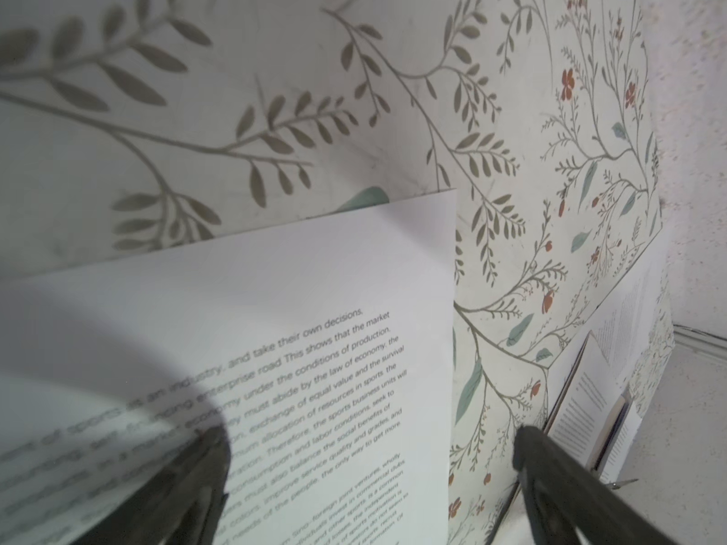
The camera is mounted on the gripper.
Q: Estimate depth: the paper seen at [279, 332]. [mm]
A: 101 mm
Q: Left or right: where is the paper seen at [279, 332] relative to the jaws?
A: Left
